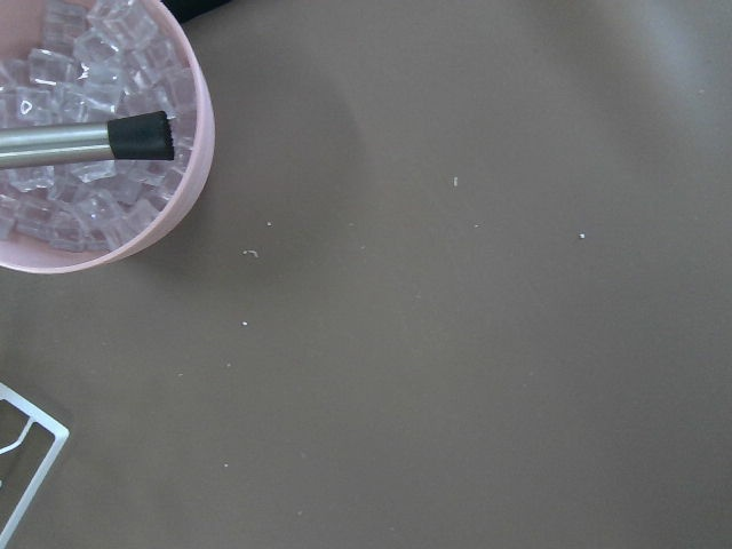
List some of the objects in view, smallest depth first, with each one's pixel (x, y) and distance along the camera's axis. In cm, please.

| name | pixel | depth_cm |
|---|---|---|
| black object | [144, 136] | 33.7 |
| silver muddler | [146, 136] | 33.7 |
| clear ice cube | [93, 46] | 35.8 |
| clear ice cube | [183, 126] | 35.8 |
| clear ice cube | [177, 85] | 35.9 |
| pink bowl | [20, 20] | 36.0 |
| clear ice cube | [46, 68] | 36.4 |
| clear ice cube | [33, 105] | 36.5 |
| clear ice cube | [28, 178] | 36.6 |
| clear ice cube | [14, 73] | 36.6 |
| clear ice cube | [117, 231] | 36.7 |
| clear ice cube | [143, 213] | 36.7 |
| clear ice cube | [89, 172] | 36.7 |
| clear ice cube | [33, 215] | 36.8 |
| clear ice cube | [100, 208] | 36.8 |
| clear ice cube | [125, 190] | 36.9 |
| clear ice cube | [66, 232] | 37.0 |

